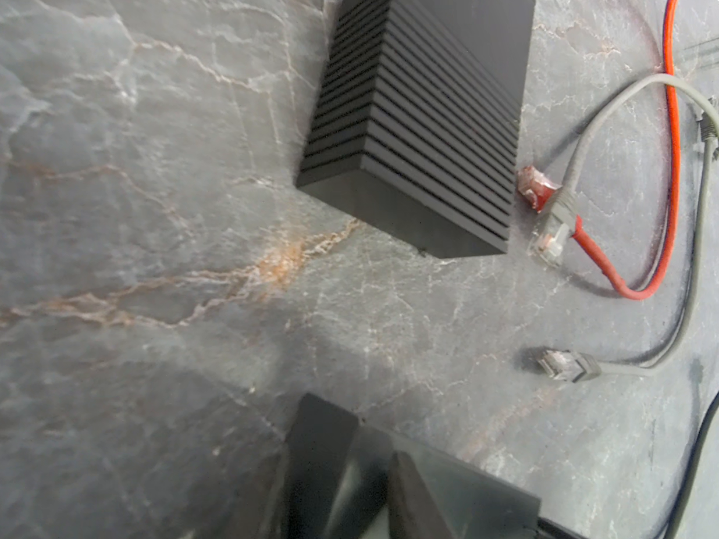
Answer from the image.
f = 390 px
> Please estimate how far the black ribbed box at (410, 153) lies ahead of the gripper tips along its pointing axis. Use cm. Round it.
Something like 4 centimetres.
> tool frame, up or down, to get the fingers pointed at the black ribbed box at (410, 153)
It's up.
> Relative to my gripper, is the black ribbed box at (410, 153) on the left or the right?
Right, no doubt.
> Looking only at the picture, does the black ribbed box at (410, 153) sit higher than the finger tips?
Yes.
